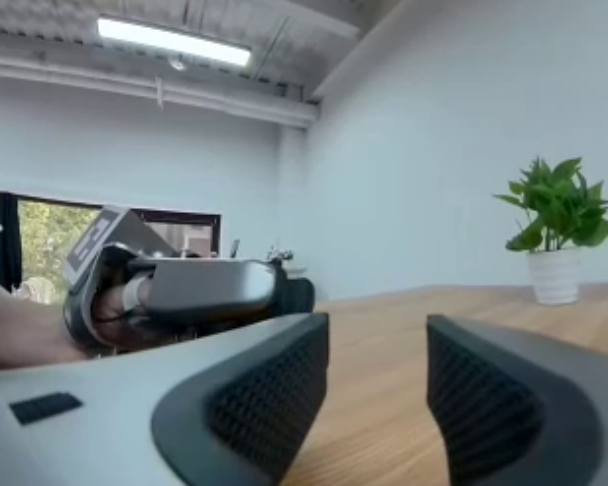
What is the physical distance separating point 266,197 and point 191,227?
35.40 inches

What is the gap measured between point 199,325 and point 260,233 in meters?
3.381

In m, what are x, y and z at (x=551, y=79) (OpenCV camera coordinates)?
(1.007, -0.632, 0.818)

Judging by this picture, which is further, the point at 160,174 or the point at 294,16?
the point at 160,174

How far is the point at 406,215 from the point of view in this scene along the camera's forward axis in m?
1.770

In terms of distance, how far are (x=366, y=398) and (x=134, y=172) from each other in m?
3.413

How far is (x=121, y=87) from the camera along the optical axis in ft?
8.338

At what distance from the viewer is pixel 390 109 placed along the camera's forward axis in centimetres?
184.4

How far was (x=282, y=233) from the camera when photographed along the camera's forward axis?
3395 mm

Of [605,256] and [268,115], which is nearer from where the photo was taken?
[605,256]

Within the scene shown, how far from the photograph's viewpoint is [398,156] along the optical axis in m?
1.801

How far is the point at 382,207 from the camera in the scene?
6.538 ft

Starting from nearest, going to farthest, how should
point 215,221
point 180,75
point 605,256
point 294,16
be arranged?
point 605,256
point 294,16
point 180,75
point 215,221

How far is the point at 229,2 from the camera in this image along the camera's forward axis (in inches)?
81.56

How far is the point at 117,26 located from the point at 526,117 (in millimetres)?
2658

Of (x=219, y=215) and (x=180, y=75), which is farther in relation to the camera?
(x=219, y=215)

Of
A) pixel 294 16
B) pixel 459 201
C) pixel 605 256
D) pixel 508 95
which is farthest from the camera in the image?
pixel 294 16

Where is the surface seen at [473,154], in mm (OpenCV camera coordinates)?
(829, -414, 1257)

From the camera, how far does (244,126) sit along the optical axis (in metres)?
3.342

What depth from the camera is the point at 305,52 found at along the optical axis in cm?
270.4

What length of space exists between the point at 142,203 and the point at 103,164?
582mm

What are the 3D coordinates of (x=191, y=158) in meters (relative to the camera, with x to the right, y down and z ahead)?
(-1.261, -0.880, 3.186)

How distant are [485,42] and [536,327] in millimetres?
1470
